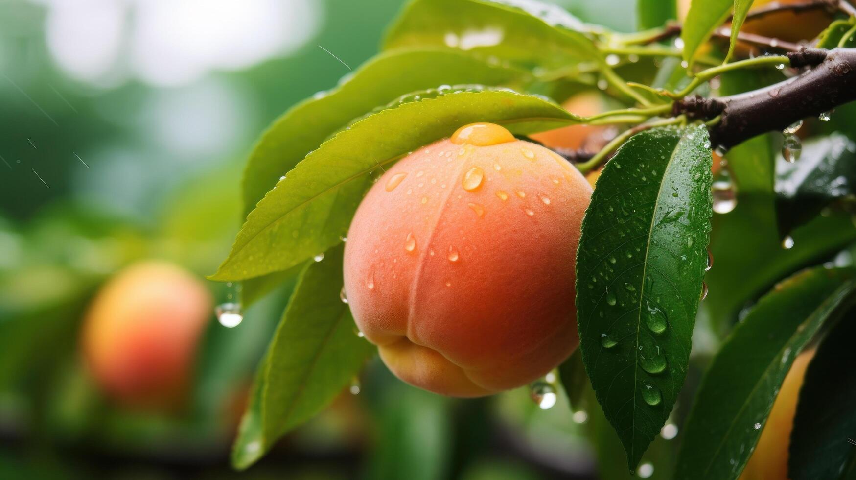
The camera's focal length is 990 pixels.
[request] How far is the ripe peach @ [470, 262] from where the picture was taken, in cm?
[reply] 22.9 centimetres
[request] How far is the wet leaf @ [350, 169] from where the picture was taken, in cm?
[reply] 25.4 centimetres
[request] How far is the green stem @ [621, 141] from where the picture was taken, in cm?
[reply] 26.8 centimetres
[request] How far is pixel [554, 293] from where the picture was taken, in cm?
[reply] 23.3 centimetres
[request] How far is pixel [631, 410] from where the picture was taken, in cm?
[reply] 22.0 centimetres
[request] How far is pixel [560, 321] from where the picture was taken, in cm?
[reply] 23.7 centimetres
